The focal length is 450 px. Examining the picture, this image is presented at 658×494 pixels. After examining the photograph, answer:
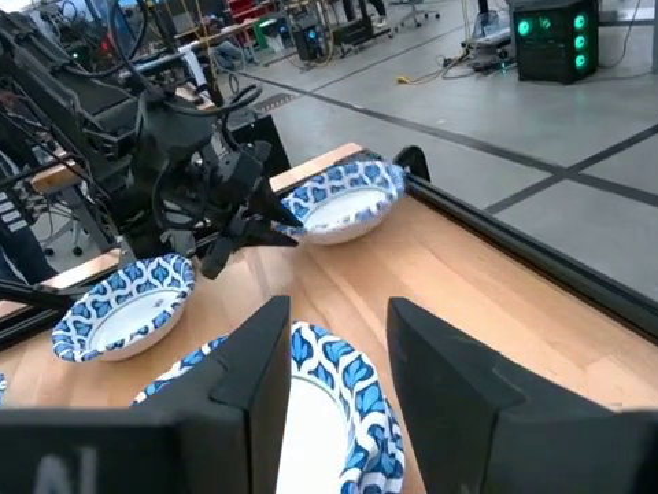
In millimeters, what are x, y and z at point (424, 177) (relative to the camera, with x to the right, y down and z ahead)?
(138, -101, 660)

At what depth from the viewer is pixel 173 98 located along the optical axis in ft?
1.49

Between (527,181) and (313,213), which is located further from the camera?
(527,181)

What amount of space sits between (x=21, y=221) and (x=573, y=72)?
326.7 cm

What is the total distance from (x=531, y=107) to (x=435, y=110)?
70.9 centimetres

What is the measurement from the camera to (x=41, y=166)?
5.845 feet

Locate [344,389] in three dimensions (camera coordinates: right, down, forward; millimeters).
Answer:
(10, 98, 307)

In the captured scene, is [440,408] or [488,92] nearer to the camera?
[440,408]

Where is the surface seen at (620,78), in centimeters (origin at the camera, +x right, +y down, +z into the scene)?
(174.9, -101.1, 275.2)

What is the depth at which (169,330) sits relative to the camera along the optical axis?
50.9cm

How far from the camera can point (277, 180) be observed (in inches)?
32.63

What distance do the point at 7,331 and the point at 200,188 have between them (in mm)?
395

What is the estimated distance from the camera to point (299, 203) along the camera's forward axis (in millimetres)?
630

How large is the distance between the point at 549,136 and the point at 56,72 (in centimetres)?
245.8

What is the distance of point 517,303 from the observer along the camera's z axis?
393mm

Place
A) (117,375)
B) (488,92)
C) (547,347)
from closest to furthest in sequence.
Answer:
(547,347) < (117,375) < (488,92)

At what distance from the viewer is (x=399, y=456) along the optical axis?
24.5cm

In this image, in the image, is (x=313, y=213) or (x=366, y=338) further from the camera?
(x=313, y=213)

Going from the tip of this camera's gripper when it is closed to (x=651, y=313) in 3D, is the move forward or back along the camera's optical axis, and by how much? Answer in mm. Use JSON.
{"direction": "forward", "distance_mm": 214}

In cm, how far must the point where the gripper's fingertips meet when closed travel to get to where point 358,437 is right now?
17.1

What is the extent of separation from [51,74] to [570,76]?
125.84 inches

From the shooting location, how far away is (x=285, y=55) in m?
5.60

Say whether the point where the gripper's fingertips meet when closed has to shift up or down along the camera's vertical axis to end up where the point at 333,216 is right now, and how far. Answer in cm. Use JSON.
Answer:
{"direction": "up", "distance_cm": 6.1}

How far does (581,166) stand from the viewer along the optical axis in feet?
6.81

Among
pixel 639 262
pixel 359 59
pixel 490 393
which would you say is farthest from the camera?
pixel 359 59

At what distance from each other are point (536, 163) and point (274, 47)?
419.2 cm

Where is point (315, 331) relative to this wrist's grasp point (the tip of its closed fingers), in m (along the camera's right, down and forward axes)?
(-0.015, 0.048, 0.240)
